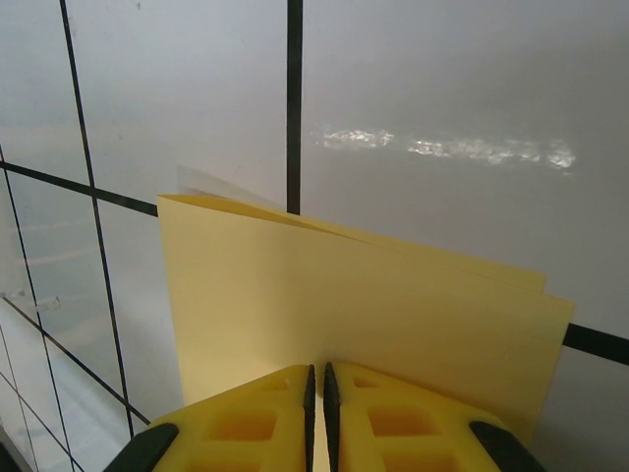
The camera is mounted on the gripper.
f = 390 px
**Question:** The spot at pixel column 69, row 403 vs the spot at pixel column 116, row 70: is the first one nearer the camera? Answer yes or no.
**Answer:** No

**Question:** 4.9cm: is the spot at pixel column 159, row 147 farther than that from the camera? Answer yes or no.
**Answer:** Yes

**Question:** Does the spot at pixel column 368, row 351 appear deeper in the image than the spot at pixel column 26, row 374? Answer yes or no.
**Answer:** No

**Question:** Which of the spot at pixel column 231, row 122 and the spot at pixel column 450, row 326 is at the front, depth-wise?
**Answer:** The spot at pixel column 450, row 326

